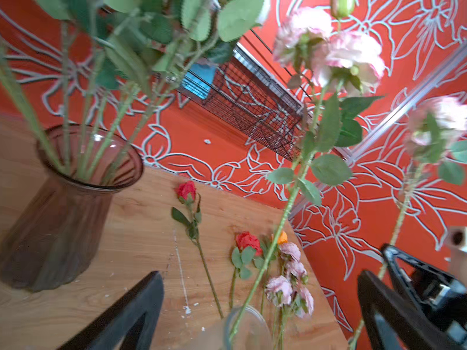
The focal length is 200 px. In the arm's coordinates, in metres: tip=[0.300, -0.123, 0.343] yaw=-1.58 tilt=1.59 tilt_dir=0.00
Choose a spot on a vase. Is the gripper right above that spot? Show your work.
Vase: pixel (49, 246)
Spot straight below the gripper: below the picture
Error right in the picture: about -0.134 m
Error up in the picture: about 0.116 m
Picture right, in the arm's axes = (cos(yaw), sin(yaw)) = (cos(-1.58), sin(-1.58)) = (-0.009, -1.000)
Picture up, in the arm's axes = (-sin(yaw), cos(yaw)) = (1.000, -0.009)
Move = error right * picture right + error up * picture up = -0.134 * (-0.009, -1.000) + 0.116 * (1.000, -0.009) = (0.117, 0.133) m
Goal = tip + move = (0.300, -0.123) + (0.117, 0.133) = (0.417, 0.010) m
Distance to move = sqrt(0.117^2 + 0.133^2) = 0.177 m
Lined up (within 0.02 m)? 0.177 >= 0.02, so no
